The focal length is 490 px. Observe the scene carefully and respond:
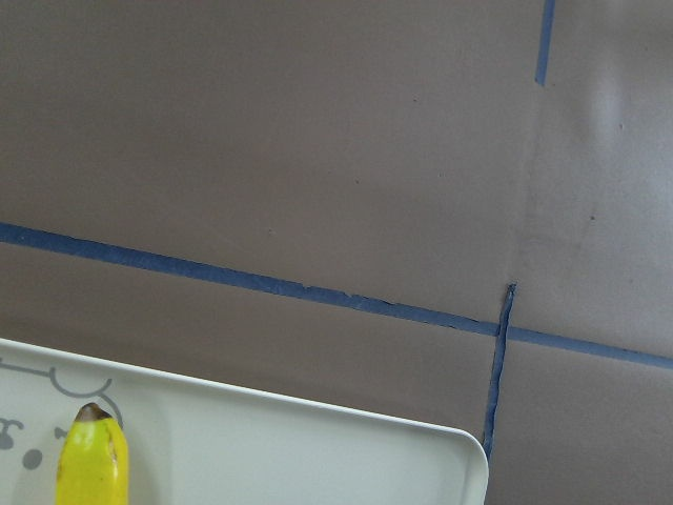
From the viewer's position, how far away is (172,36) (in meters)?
0.296

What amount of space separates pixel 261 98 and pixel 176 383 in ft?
0.604

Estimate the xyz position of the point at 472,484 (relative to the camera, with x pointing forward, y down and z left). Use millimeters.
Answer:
(357, 168, -99)

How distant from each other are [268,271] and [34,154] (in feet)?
0.480

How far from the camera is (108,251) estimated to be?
0.279m

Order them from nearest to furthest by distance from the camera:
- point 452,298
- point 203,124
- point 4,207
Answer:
point 4,207 < point 203,124 < point 452,298

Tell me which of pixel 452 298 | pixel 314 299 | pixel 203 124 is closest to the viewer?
pixel 203 124

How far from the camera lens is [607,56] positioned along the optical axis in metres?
0.435

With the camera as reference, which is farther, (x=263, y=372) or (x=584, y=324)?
(x=584, y=324)

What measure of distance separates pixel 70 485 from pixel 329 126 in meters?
0.253

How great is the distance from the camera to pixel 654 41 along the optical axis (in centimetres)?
46.0

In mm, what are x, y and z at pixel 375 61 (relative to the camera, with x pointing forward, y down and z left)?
(348, -138, -28)

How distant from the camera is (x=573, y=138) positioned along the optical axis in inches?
16.39

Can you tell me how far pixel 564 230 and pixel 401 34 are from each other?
0.207 m

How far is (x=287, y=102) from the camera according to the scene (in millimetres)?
322

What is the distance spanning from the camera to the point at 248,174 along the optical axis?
0.311 meters

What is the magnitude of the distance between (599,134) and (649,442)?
280 mm

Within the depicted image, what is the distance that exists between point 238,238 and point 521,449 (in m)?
0.274

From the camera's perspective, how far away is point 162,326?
0.945 feet

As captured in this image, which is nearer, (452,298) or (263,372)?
(263,372)

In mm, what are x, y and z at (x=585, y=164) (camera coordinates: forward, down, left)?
(420, -78, -213)

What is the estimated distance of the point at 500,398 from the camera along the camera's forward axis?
378 mm
